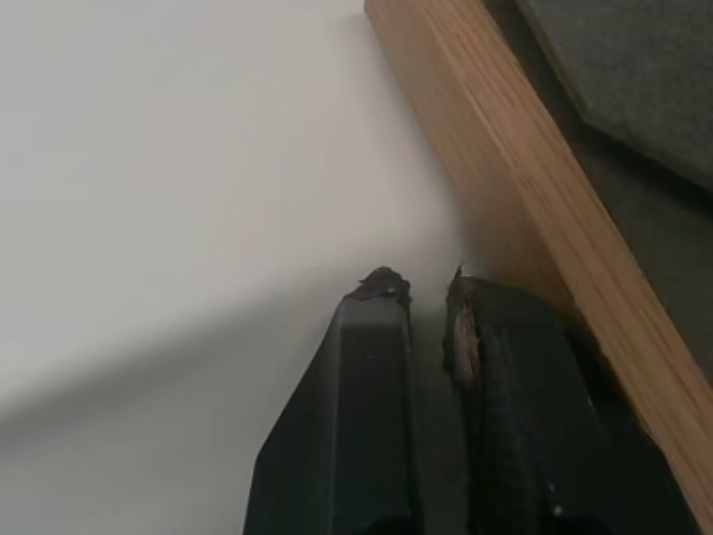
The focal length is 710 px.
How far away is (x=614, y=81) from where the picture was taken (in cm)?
9.1

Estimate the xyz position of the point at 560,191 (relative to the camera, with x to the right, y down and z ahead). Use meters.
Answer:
(0.026, -0.010, 0.088)

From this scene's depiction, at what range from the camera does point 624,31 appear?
96 mm

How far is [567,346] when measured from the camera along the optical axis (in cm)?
7.5

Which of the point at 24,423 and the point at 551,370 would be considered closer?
the point at 551,370

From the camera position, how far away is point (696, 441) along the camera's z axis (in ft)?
0.244

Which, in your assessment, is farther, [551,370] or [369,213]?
[369,213]

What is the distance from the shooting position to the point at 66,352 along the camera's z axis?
0.104 meters

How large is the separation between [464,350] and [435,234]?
0.031m

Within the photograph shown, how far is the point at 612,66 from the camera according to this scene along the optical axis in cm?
9.2

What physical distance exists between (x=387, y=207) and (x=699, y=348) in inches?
2.16

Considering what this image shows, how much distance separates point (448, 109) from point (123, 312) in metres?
0.057

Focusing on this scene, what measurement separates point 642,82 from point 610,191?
0.016m

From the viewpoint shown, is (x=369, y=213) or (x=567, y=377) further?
(x=369, y=213)

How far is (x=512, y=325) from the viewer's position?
77 millimetres

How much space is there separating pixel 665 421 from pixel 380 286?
0.040 m

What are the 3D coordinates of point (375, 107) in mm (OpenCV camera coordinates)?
(3, -29, 129)

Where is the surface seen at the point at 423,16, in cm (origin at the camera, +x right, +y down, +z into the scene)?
(1.0, -3.8, 10.5)

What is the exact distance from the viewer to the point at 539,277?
0.088m

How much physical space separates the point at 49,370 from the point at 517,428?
70mm

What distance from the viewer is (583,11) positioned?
0.321 feet
